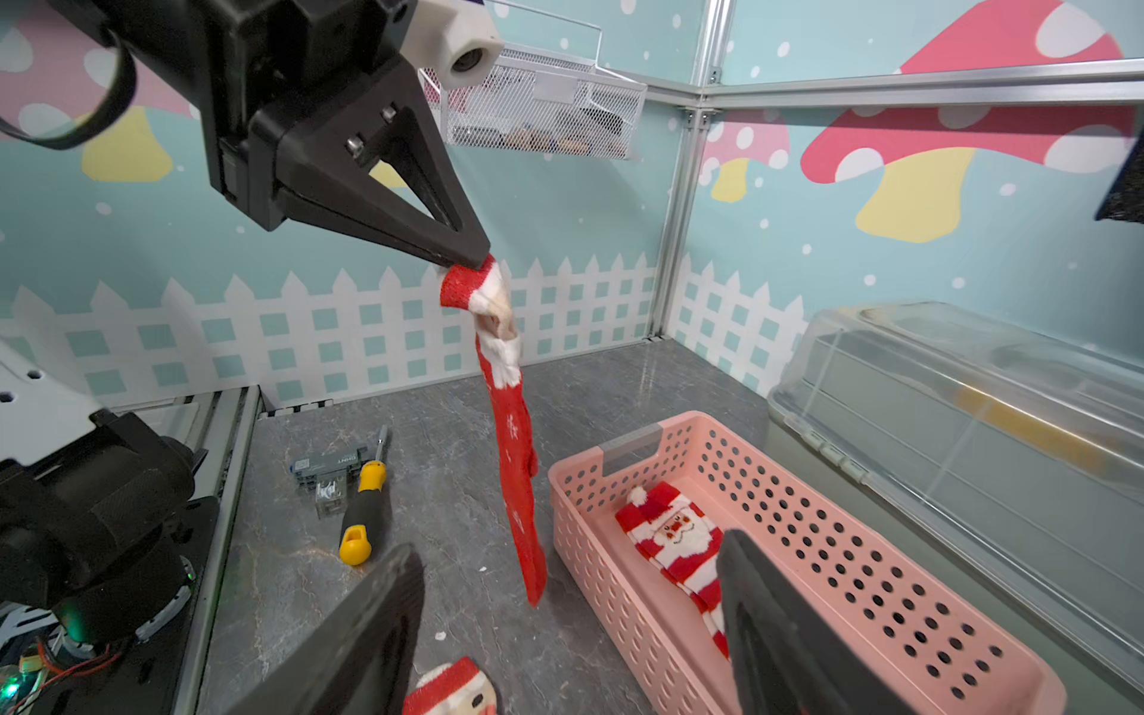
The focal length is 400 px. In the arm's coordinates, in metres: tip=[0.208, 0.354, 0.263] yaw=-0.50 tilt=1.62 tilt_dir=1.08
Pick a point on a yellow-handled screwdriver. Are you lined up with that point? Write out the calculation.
Yellow-handled screwdriver: pixel (363, 522)
Going straight down, the gripper lands: below the image
Gap right in the image ≈ -0.163 m
Gap up in the image ≈ 0.203 m
Image right, in the arm's axes = (cos(yaw), sin(yaw)) = (cos(-0.50), sin(-0.50)) = (0.878, -0.479)
Image up, in the arm's axes = (-sin(yaw), cos(yaw)) = (0.479, 0.878)
Move = gap right × image right + gap up × image up = -0.163 × (0.878, -0.479) + 0.203 × (0.479, 0.878) = (-0.046, 0.256) m
Target = tip + move = (0.208, 0.354) + (-0.046, 0.256) = (0.162, 0.610) m
Length of the move = √((-0.046)² + 0.256²) = 0.260 m
Lined up (within 0.02 m)? 0.260 ≥ 0.02, so no
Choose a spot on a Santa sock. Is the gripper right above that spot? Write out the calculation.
Santa sock: pixel (665, 525)
Going straight down, the gripper lands: below the image
Gap right in the image ≈ 0.121 m
Gap up in the image ≈ 0.236 m
Image right, in the arm's axes = (cos(yaw), sin(yaw)) = (cos(-0.50), sin(-0.50)) = (0.878, -0.479)
Image up, in the arm's axes = (-sin(yaw), cos(yaw)) = (0.479, 0.878)
Move = gap right × image right + gap up × image up = 0.121 × (0.878, -0.479) + 0.236 × (0.479, 0.878) = (0.219, 0.149) m
Target = tip + move = (0.208, 0.354) + (0.219, 0.149) = (0.427, 0.503) m
Length of the move = √(0.219² + 0.149²) = 0.265 m
Lined up (within 0.02 m)? 0.265 ≥ 0.02, so no
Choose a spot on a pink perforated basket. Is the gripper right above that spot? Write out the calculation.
Pink perforated basket: pixel (955, 666)
Going straight down, the gripper lands: below the image
Gap right in the image ≈ 0.307 m
Gap up in the image ≈ 0.118 m
Image right, in the arm's axes = (cos(yaw), sin(yaw)) = (cos(-0.50), sin(-0.50)) = (0.878, -0.479)
Image up, in the arm's axes = (-sin(yaw), cos(yaw)) = (0.479, 0.878)
Move = gap right × image right + gap up × image up = 0.307 × (0.878, -0.479) + 0.118 × (0.479, 0.878) = (0.326, -0.043) m
Target = tip + move = (0.208, 0.354) + (0.326, -0.043) = (0.534, 0.311) m
Length of the move = √(0.326² + (-0.043)²) = 0.329 m
Lined up (within 0.02 m)? 0.329 ≥ 0.02, so no
